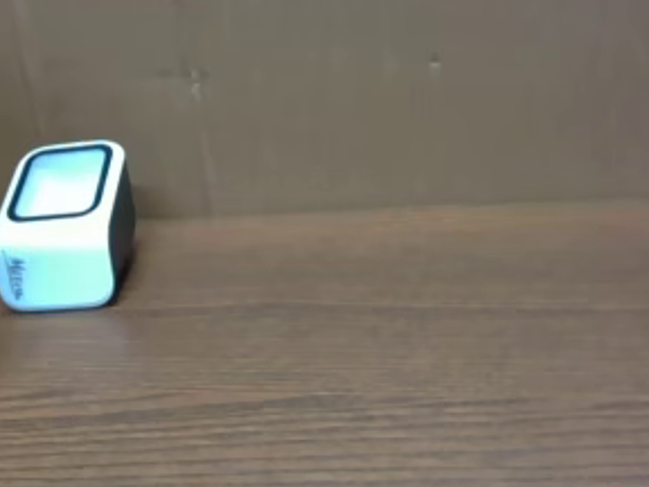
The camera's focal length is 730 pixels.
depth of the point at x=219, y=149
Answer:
63.5 centimeters
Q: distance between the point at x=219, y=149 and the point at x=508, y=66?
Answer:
24.1 centimeters
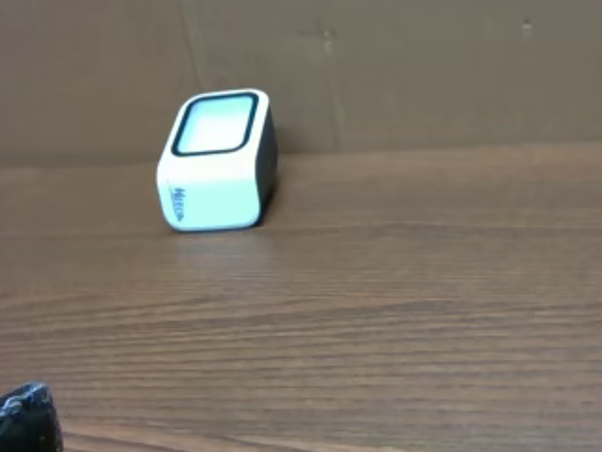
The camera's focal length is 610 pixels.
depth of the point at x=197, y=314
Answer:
44.2 centimeters
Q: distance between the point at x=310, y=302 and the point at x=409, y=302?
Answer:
7.0 centimeters
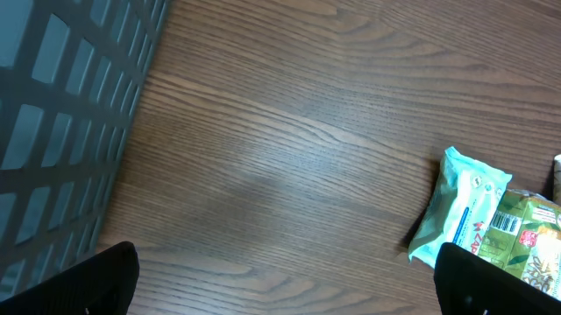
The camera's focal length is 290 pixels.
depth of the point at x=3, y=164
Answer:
10.7 centimeters
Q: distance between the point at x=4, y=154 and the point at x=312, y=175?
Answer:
23.3 centimeters
